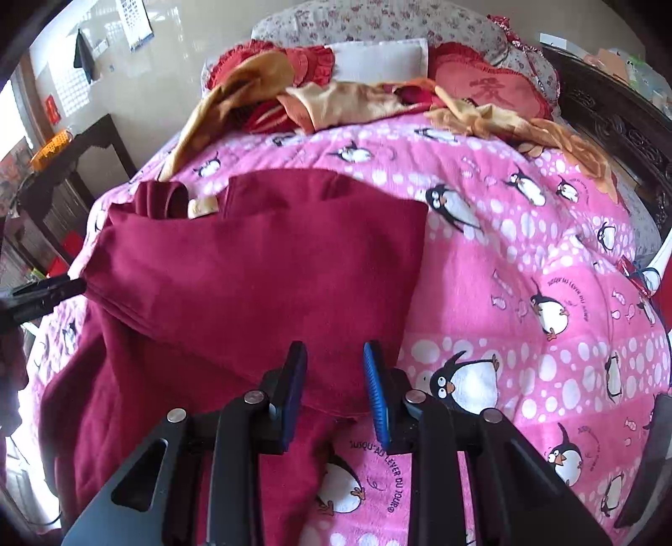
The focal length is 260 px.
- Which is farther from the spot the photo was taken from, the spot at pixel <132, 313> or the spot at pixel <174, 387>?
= spot at pixel <132, 313>
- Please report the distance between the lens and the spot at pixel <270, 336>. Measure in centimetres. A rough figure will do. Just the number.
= 17
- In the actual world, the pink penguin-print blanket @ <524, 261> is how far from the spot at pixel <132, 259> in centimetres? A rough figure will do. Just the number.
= 40
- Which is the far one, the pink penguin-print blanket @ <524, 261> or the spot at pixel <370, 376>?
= pink penguin-print blanket @ <524, 261>
